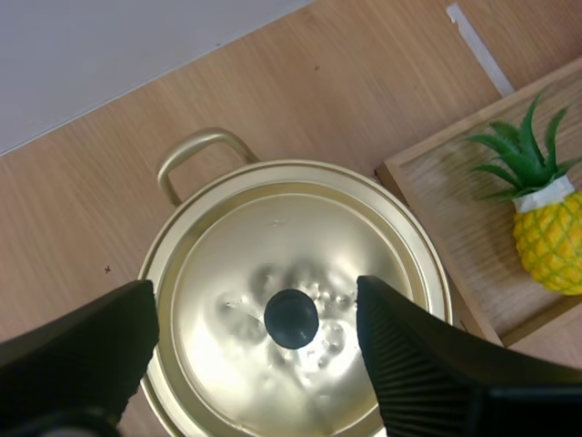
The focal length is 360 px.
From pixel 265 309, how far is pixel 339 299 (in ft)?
0.14

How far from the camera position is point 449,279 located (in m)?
0.25

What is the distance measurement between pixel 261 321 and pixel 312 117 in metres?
0.17

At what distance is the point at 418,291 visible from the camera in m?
0.20

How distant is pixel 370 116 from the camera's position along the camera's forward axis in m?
0.28

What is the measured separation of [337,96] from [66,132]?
0.21 m

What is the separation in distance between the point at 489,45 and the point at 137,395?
0.39 meters

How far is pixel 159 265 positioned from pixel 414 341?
0.15m

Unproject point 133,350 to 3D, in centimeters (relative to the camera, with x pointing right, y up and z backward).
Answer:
(-4.9, -4.0, -10.5)

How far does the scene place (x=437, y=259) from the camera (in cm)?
19.3

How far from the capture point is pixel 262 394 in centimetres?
18.3

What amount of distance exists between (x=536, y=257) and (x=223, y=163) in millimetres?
228

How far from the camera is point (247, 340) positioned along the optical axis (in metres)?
0.18

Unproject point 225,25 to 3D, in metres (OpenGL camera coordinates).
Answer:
(-0.057, 0.152, -0.278)

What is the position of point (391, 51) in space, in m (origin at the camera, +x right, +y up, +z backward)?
(0.078, 0.138, -0.292)

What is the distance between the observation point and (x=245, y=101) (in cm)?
28.3

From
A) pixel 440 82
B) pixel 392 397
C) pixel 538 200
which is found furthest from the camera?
pixel 440 82

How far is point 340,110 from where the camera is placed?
0.933 feet

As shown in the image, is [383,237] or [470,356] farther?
[383,237]

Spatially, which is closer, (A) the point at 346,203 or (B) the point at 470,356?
(B) the point at 470,356

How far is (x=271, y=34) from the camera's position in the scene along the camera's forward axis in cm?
29.2

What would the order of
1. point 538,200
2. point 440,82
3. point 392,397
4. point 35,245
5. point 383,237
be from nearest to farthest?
point 392,397 < point 383,237 < point 538,200 < point 35,245 < point 440,82
